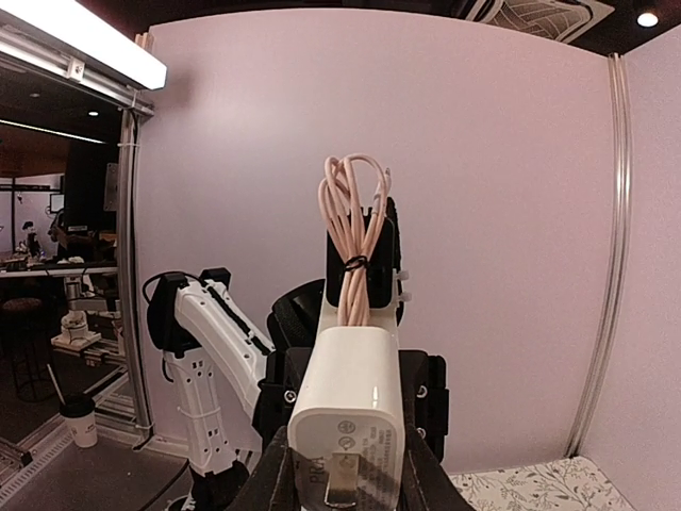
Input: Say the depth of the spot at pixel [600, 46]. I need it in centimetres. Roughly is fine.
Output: 221 cm.
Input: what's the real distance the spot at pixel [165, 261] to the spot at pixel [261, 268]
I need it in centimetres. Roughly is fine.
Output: 20 cm.
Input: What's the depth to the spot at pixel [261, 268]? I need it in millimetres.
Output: 652 mm.
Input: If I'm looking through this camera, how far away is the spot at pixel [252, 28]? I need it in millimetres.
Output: 597 mm.
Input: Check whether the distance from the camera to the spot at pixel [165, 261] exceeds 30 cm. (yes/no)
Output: Yes.
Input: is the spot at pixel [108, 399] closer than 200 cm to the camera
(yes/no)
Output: Yes.
